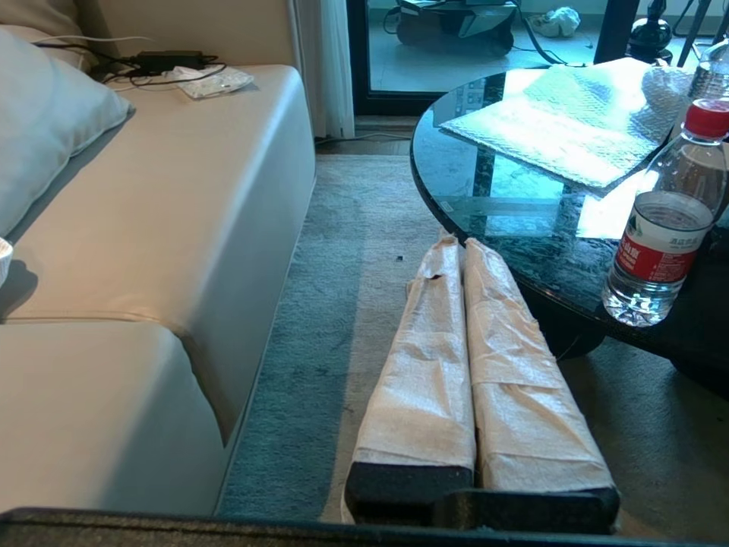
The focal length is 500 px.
1. Depth reading at pixel (86,49)? Round it.
1.05 metres
2. farther from camera: pixel (92,43) or pixel (124,191)?
pixel (92,43)
3. In this picture, how far from the camera is pixel (244,373)? Round it.
0.72 metres
4. Looking at this photo, what's the depth of pixel (143,25)? Round it.
1.08 metres
5. Estimate the distance between the camera and pixel (206,62). Round it.
1.10 metres
6. camera to pixel (225,314) distance pls
Round it.
0.64 metres
7. What distance separates pixel (206,62) from pixel (244,373)? Round it.
0.72 metres
